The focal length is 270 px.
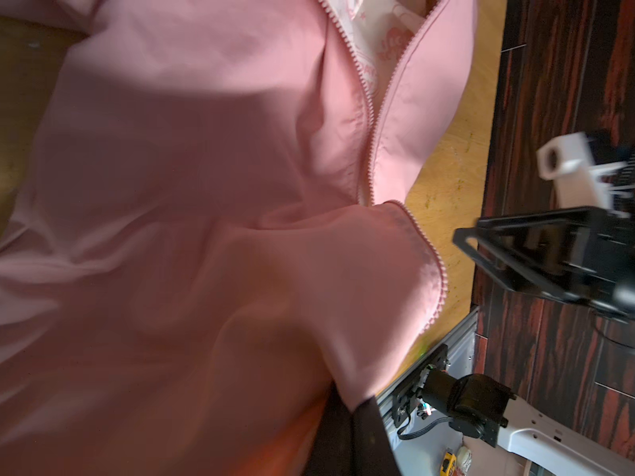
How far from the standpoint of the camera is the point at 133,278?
15.7 cm

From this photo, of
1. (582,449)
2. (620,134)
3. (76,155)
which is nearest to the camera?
(76,155)

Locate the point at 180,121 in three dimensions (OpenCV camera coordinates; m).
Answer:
(-0.075, -0.060, 0.160)

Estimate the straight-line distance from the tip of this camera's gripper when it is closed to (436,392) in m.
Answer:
0.464

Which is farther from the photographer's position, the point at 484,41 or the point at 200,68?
the point at 484,41

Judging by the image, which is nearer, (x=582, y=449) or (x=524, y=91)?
(x=582, y=449)

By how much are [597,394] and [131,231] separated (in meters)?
0.856

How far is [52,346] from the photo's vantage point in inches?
5.75

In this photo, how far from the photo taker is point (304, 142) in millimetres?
228

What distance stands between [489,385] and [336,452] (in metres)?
0.481

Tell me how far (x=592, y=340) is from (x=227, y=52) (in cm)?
79.1

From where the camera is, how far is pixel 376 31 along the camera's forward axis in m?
0.266

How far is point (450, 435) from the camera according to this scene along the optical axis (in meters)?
0.659

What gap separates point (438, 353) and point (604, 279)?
1.384 ft

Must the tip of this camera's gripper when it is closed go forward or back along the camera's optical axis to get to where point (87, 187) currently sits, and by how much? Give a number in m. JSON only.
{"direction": "forward", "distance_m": 0.051}

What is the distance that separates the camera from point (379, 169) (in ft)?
0.839

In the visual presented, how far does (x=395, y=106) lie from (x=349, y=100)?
0.044 metres

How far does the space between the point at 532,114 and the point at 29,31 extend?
0.755 metres

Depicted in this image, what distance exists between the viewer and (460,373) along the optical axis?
0.654 metres

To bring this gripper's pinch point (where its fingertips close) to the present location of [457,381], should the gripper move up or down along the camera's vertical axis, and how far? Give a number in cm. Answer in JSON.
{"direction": "down", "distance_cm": 18.9}

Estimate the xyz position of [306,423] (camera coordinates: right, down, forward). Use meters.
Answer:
(-0.003, 0.049, 0.076)

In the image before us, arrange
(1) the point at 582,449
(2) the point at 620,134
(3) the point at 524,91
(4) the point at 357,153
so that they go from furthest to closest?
(3) the point at 524,91
(2) the point at 620,134
(1) the point at 582,449
(4) the point at 357,153

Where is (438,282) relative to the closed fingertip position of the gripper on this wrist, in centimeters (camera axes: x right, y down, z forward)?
(3.8, -3.6, 0.8)

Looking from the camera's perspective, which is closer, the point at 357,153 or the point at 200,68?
the point at 200,68

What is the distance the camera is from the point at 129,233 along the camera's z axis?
155 mm

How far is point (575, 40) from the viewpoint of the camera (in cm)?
48.3

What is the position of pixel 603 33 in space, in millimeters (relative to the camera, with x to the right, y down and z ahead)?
(543, -366, 451)
